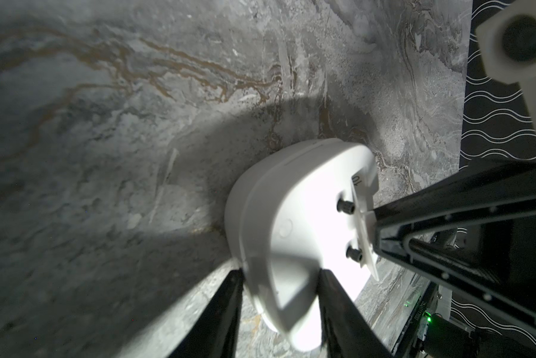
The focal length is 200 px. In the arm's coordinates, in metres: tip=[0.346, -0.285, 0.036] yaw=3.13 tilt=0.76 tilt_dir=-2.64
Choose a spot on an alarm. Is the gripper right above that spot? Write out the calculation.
Alarm: pixel (291, 229)
Spot straight below the gripper: (281, 282)
Error right in the picture: about -0.006 m (measured in the arm's xy plane; from this camera angle, the point appears right of the landing spot)
Error up in the picture: about 0.031 m
Picture right, in the arm's axes = (cos(yaw), sin(yaw)) = (cos(3.13), sin(3.13)) = (-1.000, 0.012)
Picture up, in the arm's axes = (-sin(yaw), cos(yaw)) = (-0.012, -1.000)
Move = error right * picture right + error up * picture up = -0.006 * (-1.000, 0.012) + 0.031 * (-0.012, -1.000) = (0.006, -0.031) m
New position = tip + move = (0.346, -0.285) + (0.006, -0.031) = (0.352, -0.316) m
Distance to move = sqrt(0.006^2 + (-0.031)^2) = 0.032 m
Lined up (within 0.02 m)? 0.032 >= 0.02, so no
